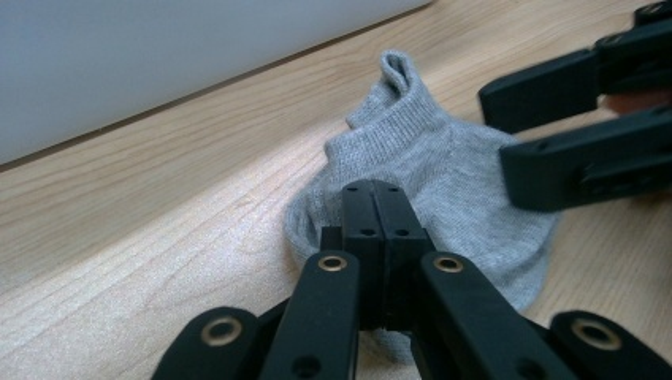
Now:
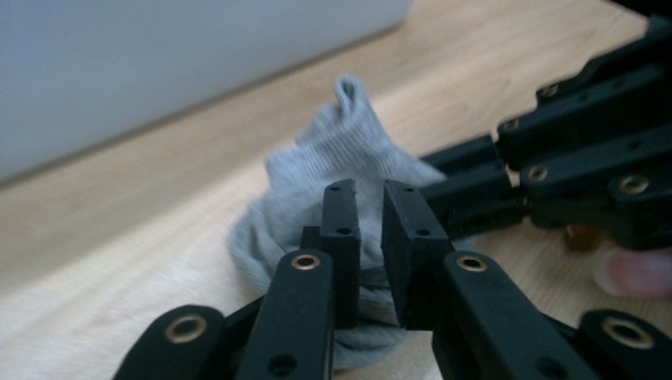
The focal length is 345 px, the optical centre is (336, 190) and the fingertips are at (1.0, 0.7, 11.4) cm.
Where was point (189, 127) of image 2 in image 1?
[225, 99]
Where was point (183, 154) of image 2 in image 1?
[221, 128]
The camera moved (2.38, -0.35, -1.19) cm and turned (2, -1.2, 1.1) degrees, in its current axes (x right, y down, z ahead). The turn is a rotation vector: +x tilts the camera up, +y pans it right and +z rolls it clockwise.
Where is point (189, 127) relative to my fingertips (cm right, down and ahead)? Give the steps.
Match in image 1: (225, 99)
Lens distortion: small
Corrected for the turn = (225, 99) rotated by (-2, 1.2, -1.1) degrees = (232, 114)
Disparity in x = 232 - 189 = 43 px
Pixels from centre = 232 - 336 = -104 px
Depth = (focal length * move right - pixels from centre * move ahead) / disparity = (345 * 2.38 - (-104) * (-1.19)) / 43 = (821.1 - 123.76) / 43 = 697.34 / 43 = 16.2 cm
Right of the camera = (x - centre x) * depth / focal length = (189 - 336) * 16.2 / 345 = -6.9 cm
Down from the camera = (y - centre y) * depth / focal length = (127 - 190) * 16.2 / 345 = -3.0 cm
Offset = (right, down, depth) - fingertips = (-6.9, -3.0, 16.2) - (1.0, 0.7, 11.4) = (-7.9, -3.7, 4.8) cm
Between the fingers? no
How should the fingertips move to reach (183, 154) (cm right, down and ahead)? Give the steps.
Match in image 1: (221, 128)
Lens distortion: small
Corrected for the turn = (221, 128) rotated by (-2, 1.2, -1.1) degrees = (229, 143)
Disparity in x = 229 - 183 = 46 px
Pixels from centre = 229 - 336 = -107 px
Depth = (focal length * move right - pixels from centre * move ahead) / disparity = (345 * 2.38 - (-107) * (-1.19)) / 46 = (821.1 - 127.33) / 46 = 693.77 / 46 = 15.1 cm
Right of the camera = (x - centre x) * depth / focal length = (183 - 336) * 15.1 / 345 = -6.7 cm
Down from the camera = (y - centre y) * depth / focal length = (154 - 190) * 15.1 / 345 = -1.6 cm
Offset = (right, down, depth) - fingertips = (-6.7, -1.6, 15.1) - (1.0, 0.7, 11.4) = (-7.7, -2.3, 3.7) cm
Between the fingers? no
